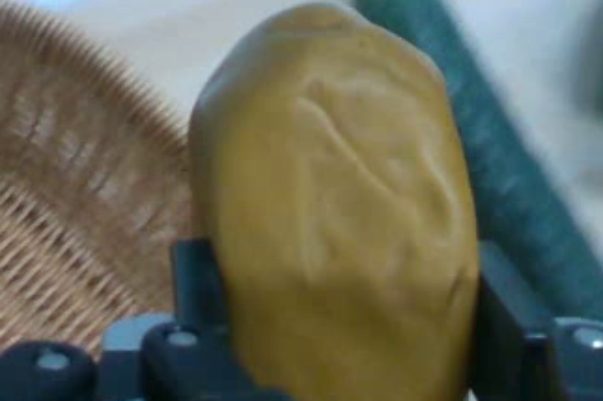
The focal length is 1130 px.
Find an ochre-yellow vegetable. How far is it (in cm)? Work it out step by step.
Location: (331, 189)
Opposite edges: (221, 271), (473, 208)
Span in the image = √((473 - 221)² + (271 - 208)²) = 260 px
Real span ≈ 3.9 cm
Depth = focal length × real span / span in the image = 1130 × 3.9 / 260 = 16.9 cm
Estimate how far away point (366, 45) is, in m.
0.185
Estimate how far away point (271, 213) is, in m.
0.167
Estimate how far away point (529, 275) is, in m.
0.406
